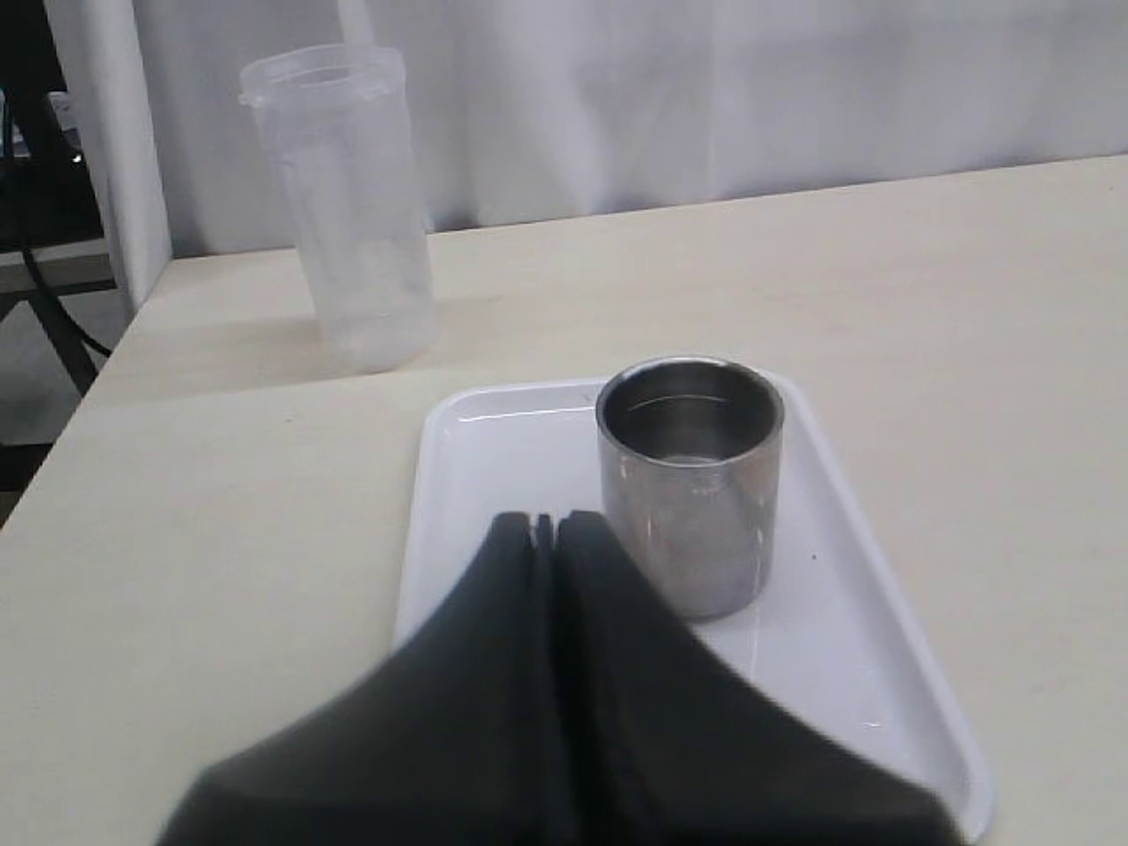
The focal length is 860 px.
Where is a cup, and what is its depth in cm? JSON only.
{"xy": [690, 485], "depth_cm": 30.4}
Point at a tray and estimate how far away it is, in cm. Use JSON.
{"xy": [846, 582], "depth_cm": 34.6}
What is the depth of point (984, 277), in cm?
54.8
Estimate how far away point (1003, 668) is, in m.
0.308
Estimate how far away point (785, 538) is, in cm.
36.9
